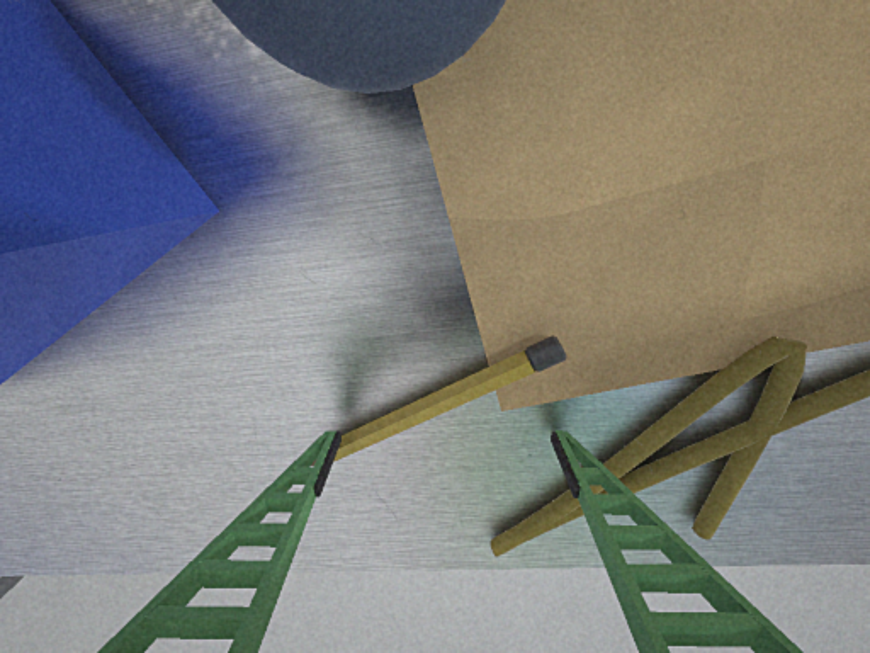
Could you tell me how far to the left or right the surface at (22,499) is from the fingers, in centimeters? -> left 20 cm
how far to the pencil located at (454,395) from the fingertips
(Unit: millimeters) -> 21 mm
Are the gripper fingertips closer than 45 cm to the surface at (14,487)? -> yes
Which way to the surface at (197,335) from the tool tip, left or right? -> left
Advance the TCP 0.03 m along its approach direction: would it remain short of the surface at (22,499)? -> no
